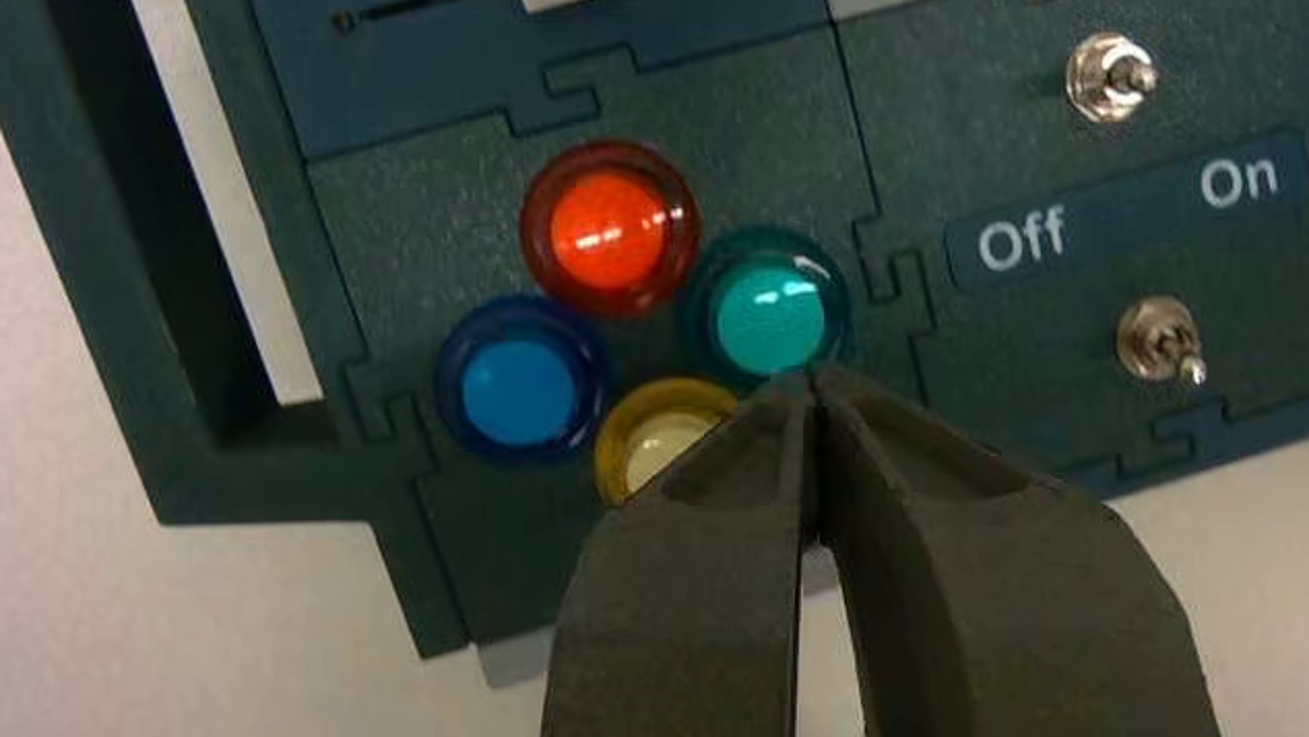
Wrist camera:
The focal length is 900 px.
Q: Is pulling the green button located at x=769, y=304 to the left in the photo a way to move it away from the blue button located at x=519, y=385?
A: No
Q: From the camera's view, which side of the green button located at x=769, y=304 should I push, right or left, to slide it away from the blue button located at x=519, y=385?
A: Left
